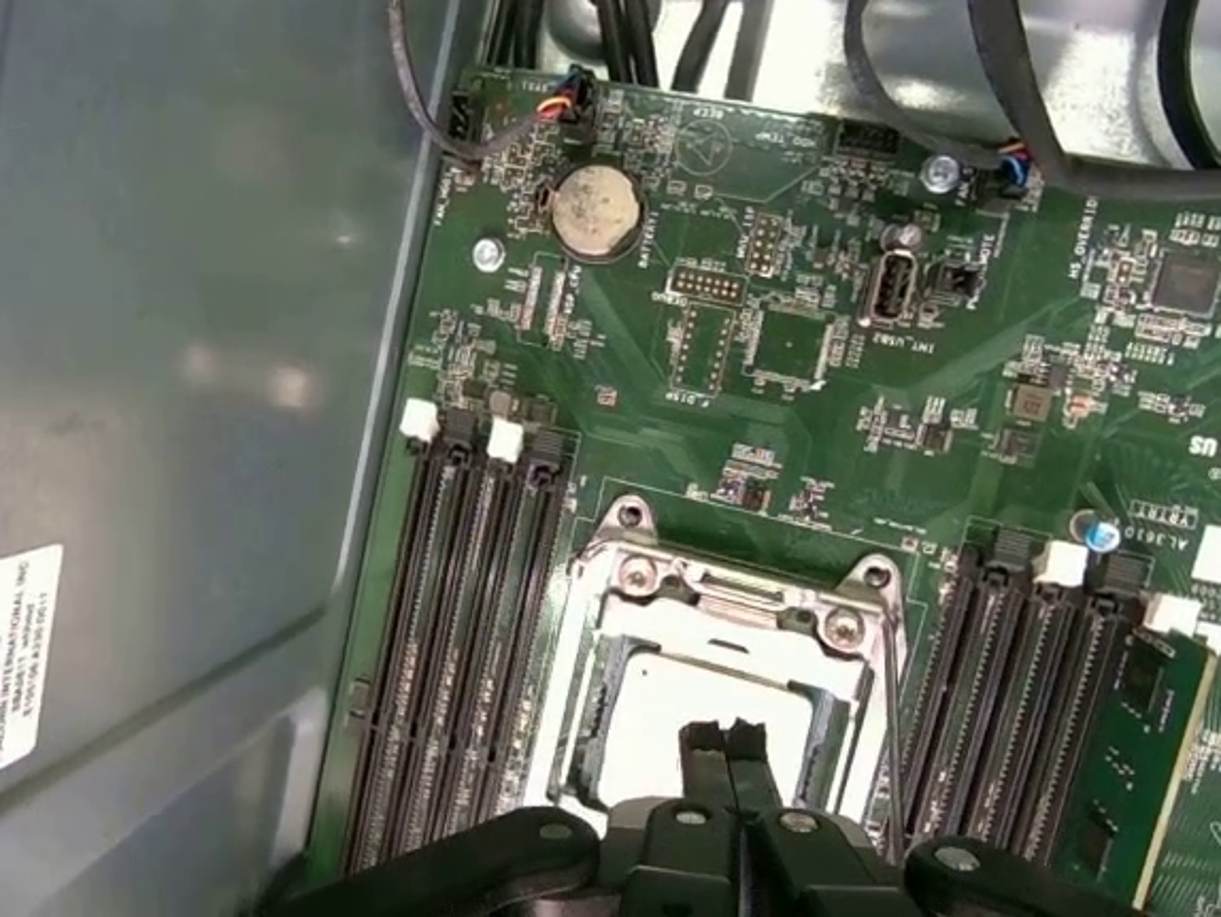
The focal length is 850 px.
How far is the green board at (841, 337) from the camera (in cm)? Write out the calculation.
Actual span ~ 9.5 cm
Endpoints: (794, 571), (881, 146)
Apparent span = sqrt((881 - 794)**2 + (571 - 146)**2) = 434 px
Distance from the camera = focal length * actual span / apparent span = 850 * 9.5 / 434 = 18.6 cm
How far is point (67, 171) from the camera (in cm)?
9.8
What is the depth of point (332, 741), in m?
0.216
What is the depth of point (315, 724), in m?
0.215
